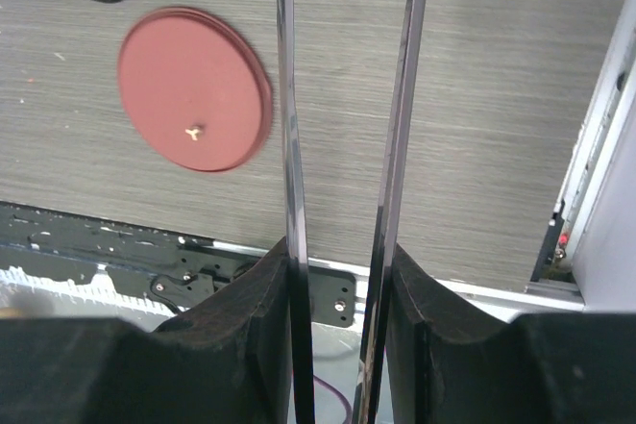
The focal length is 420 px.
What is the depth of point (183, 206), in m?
0.43
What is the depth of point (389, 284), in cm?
12.0
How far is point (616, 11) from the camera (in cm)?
27.0
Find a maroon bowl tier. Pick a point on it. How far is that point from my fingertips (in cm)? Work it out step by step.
Where the fingertips would meet: at (340, 248), depth ~ 14.9 cm
Maroon bowl tier: at (193, 83), depth ~ 34.6 cm
Forward = object depth - fingertip depth = 34.6 - 14.9 = 19.7 cm
Right of the fingertips ~ -12.7 cm
Down from the fingertips ~ -11.4 cm
Distance = sqrt(forward**2 + right**2 + down**2) = sqrt(19.7**2 + (-12.7)**2 + (-11.4)**2) = 26.1 cm
